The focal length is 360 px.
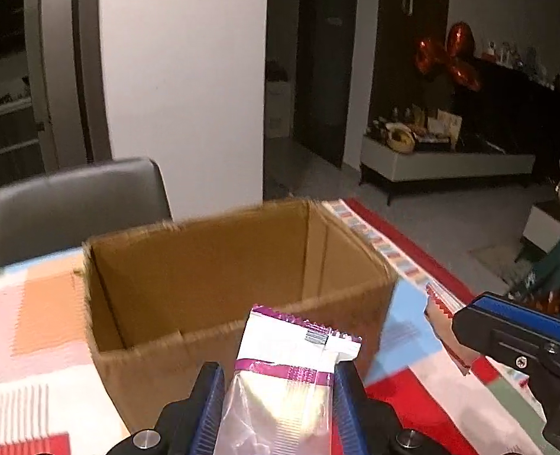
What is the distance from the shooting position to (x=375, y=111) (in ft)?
8.111

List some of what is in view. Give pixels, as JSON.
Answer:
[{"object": "open cardboard box", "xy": [234, 315]}]

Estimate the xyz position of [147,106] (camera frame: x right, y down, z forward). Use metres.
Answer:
(-0.463, -0.442, 1.186)

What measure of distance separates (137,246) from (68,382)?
0.182 meters

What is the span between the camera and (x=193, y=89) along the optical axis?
48.29 inches

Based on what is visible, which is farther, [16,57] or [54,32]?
[16,57]

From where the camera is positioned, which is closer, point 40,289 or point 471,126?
point 40,289

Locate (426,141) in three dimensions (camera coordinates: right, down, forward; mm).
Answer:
(985, -607, 2288)

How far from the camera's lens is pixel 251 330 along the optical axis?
0.413 feet

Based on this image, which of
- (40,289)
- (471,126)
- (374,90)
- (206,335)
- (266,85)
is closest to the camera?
(206,335)

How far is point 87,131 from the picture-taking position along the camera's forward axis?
114.9 centimetres

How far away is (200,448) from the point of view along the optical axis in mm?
75

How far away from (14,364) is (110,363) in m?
0.279

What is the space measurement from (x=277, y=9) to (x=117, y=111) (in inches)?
104.97

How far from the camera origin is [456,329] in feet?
0.456

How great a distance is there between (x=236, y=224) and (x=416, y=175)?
89.83 inches

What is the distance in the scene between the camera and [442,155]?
93.66 inches

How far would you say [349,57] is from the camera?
8.390ft
